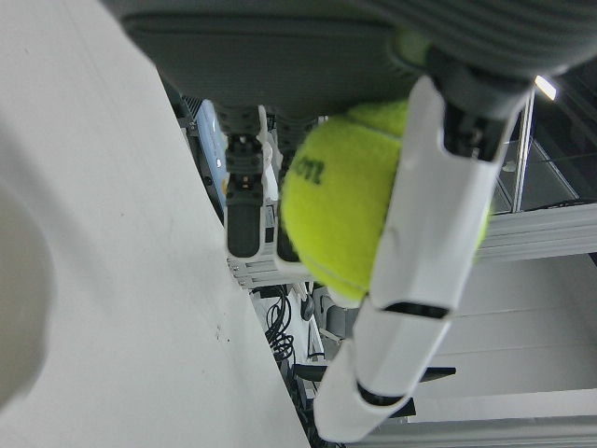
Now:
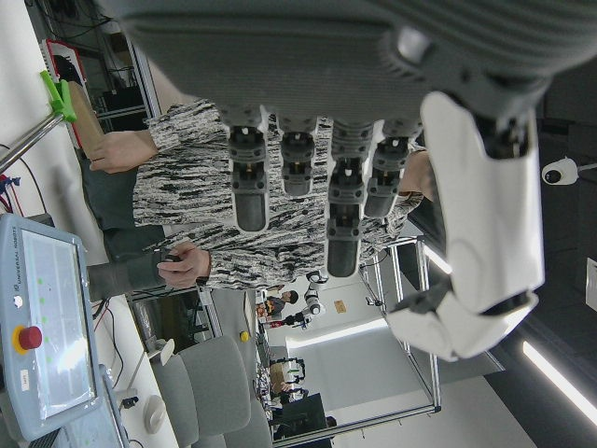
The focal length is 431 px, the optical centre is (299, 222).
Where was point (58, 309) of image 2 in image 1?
out of view
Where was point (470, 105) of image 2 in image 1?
on the gripper
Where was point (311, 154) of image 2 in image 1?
moved
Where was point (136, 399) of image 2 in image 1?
hidden
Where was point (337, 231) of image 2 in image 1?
moved
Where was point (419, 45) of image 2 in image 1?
on the gripper
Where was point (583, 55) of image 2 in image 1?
on the gripper
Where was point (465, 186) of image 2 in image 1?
moved
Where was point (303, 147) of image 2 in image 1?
moved
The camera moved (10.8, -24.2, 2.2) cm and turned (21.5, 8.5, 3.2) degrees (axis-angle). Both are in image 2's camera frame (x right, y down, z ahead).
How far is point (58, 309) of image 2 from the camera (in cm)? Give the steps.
Same point in image 1: out of view, so can't triangulate
Depth by eye ≈ 66.6 cm
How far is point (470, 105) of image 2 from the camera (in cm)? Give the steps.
Same point in image 1: it moves with the camera, so can't triangulate
Depth by eye ≈ 7.2 cm
